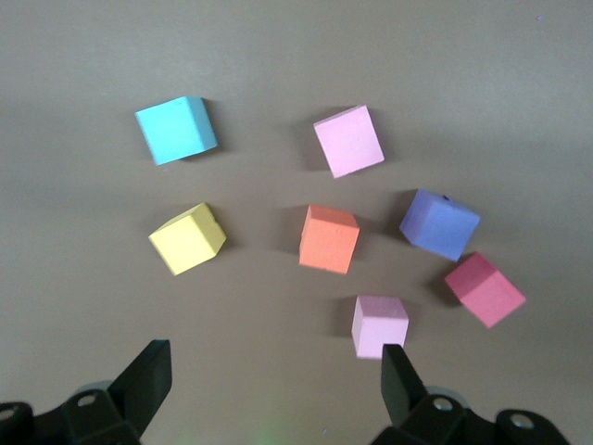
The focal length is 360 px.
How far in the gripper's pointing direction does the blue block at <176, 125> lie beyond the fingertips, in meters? 0.241m
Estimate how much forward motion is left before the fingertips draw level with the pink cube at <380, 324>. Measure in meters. 0.296m
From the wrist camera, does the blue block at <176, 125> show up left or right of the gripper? Left
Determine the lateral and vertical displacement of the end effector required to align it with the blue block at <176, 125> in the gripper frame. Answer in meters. 0.124m to the left, 0.152m up
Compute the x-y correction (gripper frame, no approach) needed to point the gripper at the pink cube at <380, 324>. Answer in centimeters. 11.5cm to the right, 9.1cm down
